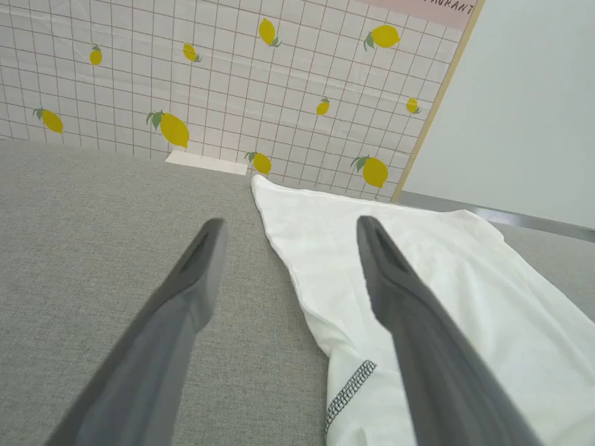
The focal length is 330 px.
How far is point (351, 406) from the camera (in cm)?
20.5
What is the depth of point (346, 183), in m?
1.016
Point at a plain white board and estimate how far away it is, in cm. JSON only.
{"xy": [580, 93], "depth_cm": 102.1}
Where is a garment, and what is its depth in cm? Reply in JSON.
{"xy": [513, 324], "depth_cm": 30.5}
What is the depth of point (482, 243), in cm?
42.4
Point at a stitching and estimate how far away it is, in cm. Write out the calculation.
Position in the image: (349, 393)
Opposite edges: (326, 422), (370, 361)
Apparent size = √((370 − 326)² + (422 − 361)²) = 75 px
Physical size ≈ 4.8 cm
Depth = focal length × physical size ÷ apparent size = 330 × 4.8 ÷ 75 = 21.1 cm
